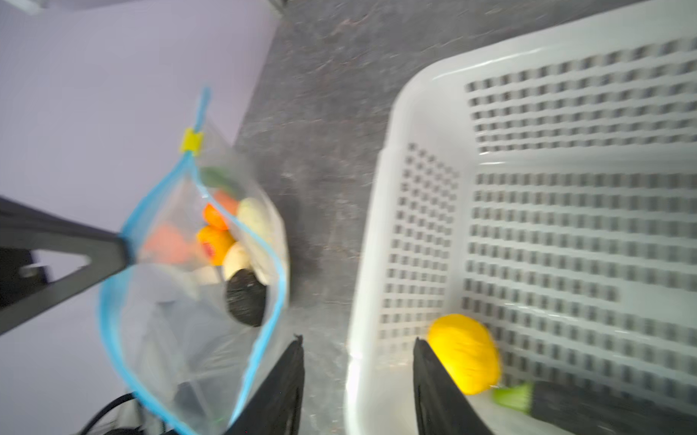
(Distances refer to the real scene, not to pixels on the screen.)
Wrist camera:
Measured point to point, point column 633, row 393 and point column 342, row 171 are 32.3 centimetres apart.
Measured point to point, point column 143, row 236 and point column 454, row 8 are 37.8 centimetres apart.
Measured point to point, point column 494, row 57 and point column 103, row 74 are 59.6 centimetres apart.
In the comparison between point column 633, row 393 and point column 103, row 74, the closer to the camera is point column 633, row 393.
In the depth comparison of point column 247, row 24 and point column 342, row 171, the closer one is point column 342, row 171.
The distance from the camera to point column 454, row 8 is 29.8 centimetres.
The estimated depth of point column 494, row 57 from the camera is 15.8 centimetres.
